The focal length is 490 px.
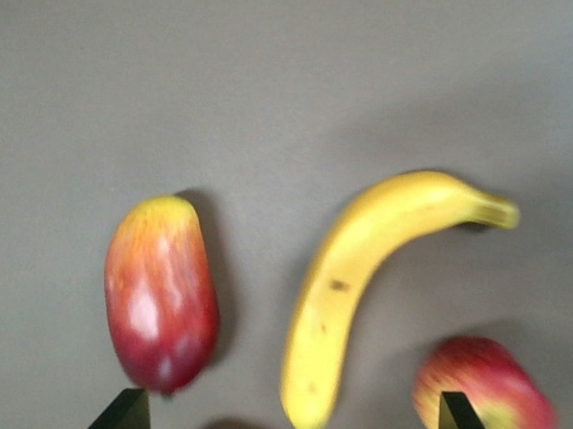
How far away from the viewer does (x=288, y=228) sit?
31.9 cm

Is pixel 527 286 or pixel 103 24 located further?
pixel 103 24

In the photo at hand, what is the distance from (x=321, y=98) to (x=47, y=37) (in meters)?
0.186

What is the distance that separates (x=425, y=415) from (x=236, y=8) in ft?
0.882

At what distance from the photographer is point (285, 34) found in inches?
12.20

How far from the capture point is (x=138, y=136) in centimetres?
33.2

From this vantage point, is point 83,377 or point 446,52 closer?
point 446,52

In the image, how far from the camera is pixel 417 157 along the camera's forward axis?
301 mm

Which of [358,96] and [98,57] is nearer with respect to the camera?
[358,96]

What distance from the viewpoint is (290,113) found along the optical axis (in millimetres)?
313

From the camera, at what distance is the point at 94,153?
1.111ft

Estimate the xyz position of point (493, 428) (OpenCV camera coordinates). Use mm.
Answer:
(108, 112, 244)

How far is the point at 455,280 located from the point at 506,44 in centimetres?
14.6

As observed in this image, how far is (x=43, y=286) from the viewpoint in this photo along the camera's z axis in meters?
0.353

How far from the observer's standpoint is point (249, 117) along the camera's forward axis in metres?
0.318

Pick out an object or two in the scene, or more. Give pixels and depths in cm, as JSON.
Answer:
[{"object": "curved yellow banana", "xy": [359, 289], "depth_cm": 27.6}]

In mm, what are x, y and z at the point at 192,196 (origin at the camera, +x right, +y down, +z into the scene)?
(-61, -11, 329)

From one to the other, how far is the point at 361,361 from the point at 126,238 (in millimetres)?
166
